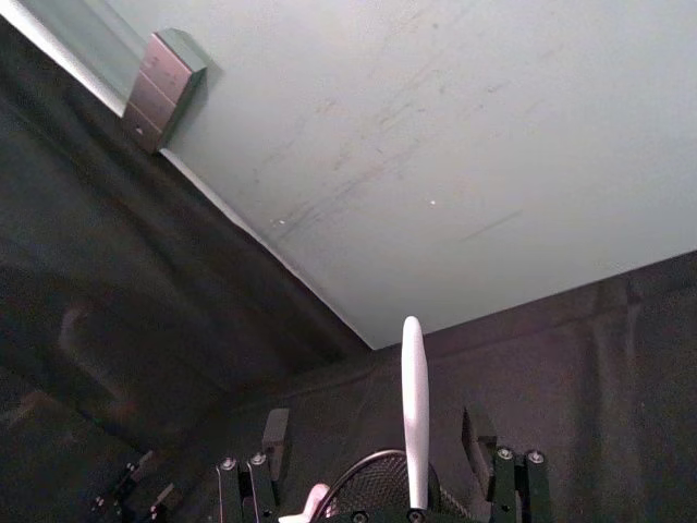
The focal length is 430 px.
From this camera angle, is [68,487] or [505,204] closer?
[505,204]

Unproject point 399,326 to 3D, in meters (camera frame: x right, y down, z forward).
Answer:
(0.120, 0.150, 1.003)

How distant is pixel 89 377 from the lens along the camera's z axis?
0.851 meters

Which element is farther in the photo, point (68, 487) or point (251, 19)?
point (68, 487)

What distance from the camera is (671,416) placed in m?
0.249

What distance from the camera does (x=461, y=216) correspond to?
743 mm

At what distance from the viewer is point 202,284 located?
0.965 m

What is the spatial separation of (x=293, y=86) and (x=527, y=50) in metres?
0.366

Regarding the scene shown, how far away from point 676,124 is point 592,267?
0.818 feet

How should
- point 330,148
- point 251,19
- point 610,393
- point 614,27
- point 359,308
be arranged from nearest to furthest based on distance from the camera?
point 610,393 < point 614,27 < point 251,19 < point 330,148 < point 359,308

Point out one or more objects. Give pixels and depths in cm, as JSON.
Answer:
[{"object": "spoon", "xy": [414, 414], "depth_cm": 17.1}]

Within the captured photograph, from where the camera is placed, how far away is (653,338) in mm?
290

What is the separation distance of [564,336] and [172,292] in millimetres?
818

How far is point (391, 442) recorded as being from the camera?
415mm

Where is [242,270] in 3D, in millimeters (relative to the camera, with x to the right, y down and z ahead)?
(-241, 20, 983)

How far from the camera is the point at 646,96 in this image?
1.723ft

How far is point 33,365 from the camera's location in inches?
31.63

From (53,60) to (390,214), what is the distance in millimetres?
762
